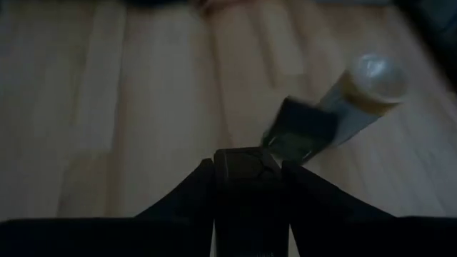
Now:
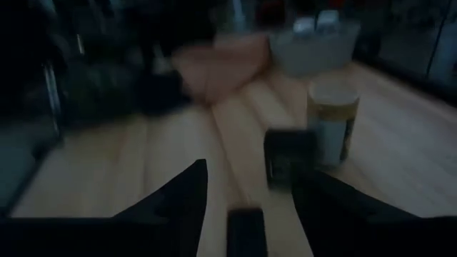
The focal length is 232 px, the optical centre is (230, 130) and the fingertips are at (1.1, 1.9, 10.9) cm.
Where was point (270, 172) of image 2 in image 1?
[271, 140]
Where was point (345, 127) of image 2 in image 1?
[369, 120]
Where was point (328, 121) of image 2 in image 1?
[355, 107]
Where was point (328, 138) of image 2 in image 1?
[346, 124]
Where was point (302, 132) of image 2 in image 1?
[325, 112]
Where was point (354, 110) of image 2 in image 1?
[390, 108]
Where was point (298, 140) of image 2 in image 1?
[317, 122]
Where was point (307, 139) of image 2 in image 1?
[327, 123]
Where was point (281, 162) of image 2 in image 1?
[288, 138]
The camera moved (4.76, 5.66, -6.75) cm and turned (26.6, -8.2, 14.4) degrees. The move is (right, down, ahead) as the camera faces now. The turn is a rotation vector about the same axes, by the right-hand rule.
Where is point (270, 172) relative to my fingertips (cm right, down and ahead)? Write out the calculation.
Match in image 1: (271, 140)
Lens distortion: small
Corrected for the turn = (271, 140) rotated by (-26.6, 8.2, -14.4) degrees = (331, 243)
Parallax in y = 243 - 172 = 71 px
Pixels from centre = 243 - 130 = 113 px
Depth = (focal length · move down - pixels from centre · move ahead) / parallax = (232 · 5.66 - 113 · (-6.75)) / 71 = (1313.12 - (-762.75)) / 71 = 2075.87 / 71 = 29.2 cm
Right of the camera = (x - centre x) · depth / focal length = (270 - 230) · 29.2 / 232 = 5.0 cm
Down from the camera = (y - centre y) · depth / focal length = (172 - 130) · 29.2 / 232 = 5.3 cm
Offset = (right, down, depth) - fingertips = (5.0, 5.3, 29.2) - (1.1, 1.9, 10.9) = (3.9, 3.4, 18.3) cm
Is that point where the fingertips would close? no
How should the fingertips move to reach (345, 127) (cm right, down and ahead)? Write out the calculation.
Match in image 1: (369, 120)
Lens distortion: small
Corrected for the turn = (369, 120) rotated by (-26.6, 8.2, -14.4) degrees = (435, 191)
Parallax in x = 435 - 345 = 90 px
Pixels from centre = 435 - 230 = 205 px
Depth = (focal length · move right - pixels from centre · move ahead) / parallax = (232 · 4.76 - 205 · (-6.75)) / 90 = (1104.32 - (-1383.75)) / 90 = 2488.07 / 90 = 27.6 cm
Right of the camera = (x - centre x) · depth / focal length = (345 - 230) · 27.6 / 232 = 13.7 cm
Down from the camera = (y - centre y) · depth / focal length = (127 - 130) · 27.6 / 232 = -0.4 cm
Offset = (right, down, depth) - fingertips = (13.7, -0.4, 27.6) - (1.1, 1.9, 10.9) = (12.6, -2.3, 16.7) cm
Is that point where the fingertips would close? no
